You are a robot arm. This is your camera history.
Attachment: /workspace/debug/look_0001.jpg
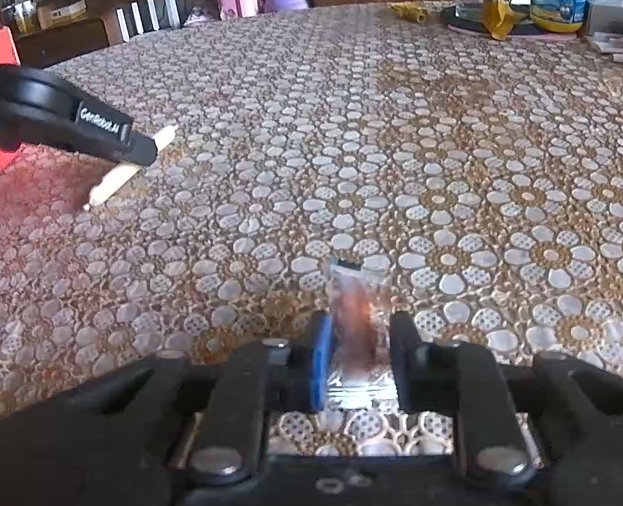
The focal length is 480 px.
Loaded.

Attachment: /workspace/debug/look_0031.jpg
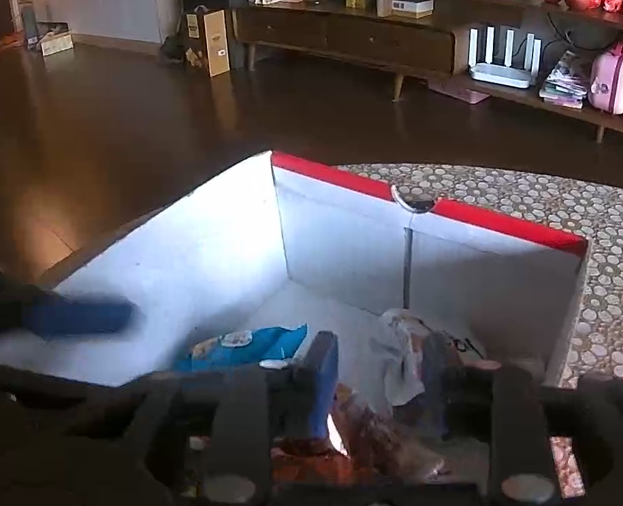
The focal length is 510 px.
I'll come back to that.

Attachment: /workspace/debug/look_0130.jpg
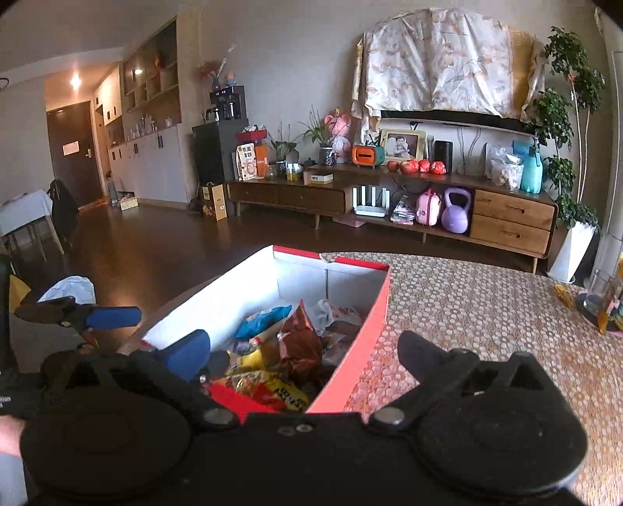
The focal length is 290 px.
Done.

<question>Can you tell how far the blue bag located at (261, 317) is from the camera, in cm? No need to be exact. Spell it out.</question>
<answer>Forty centimetres.</answer>
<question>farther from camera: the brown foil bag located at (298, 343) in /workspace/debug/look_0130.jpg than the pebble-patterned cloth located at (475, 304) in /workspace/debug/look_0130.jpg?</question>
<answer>No.</answer>
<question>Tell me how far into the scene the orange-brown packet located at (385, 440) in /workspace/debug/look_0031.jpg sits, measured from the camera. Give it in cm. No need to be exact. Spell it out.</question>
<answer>Twenty-two centimetres.</answer>
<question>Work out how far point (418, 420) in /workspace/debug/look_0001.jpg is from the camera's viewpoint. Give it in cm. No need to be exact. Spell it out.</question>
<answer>Fifteen centimetres.</answer>
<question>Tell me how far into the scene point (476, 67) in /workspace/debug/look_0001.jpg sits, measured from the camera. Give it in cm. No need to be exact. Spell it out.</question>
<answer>Thirty-seven centimetres.</answer>
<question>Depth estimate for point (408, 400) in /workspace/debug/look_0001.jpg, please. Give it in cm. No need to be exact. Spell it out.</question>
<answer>Ten centimetres.</answer>
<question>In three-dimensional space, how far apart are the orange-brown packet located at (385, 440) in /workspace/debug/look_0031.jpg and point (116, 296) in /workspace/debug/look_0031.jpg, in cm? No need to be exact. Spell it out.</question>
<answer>Fifteen centimetres.</answer>
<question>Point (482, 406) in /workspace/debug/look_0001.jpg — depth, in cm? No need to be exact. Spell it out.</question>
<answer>Seven centimetres.</answer>
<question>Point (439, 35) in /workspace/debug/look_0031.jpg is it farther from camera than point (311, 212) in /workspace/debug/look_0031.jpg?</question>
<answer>Yes.</answer>
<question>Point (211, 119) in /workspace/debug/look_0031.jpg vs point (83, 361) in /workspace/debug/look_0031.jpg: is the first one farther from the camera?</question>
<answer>Yes.</answer>
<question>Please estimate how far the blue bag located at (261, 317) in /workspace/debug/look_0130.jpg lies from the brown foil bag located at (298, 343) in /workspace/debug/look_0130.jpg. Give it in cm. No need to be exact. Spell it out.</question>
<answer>Ten centimetres.</answer>
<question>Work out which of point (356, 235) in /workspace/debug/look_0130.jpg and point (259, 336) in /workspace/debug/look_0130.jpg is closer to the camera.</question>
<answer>Point (259, 336) in /workspace/debug/look_0130.jpg.</answer>
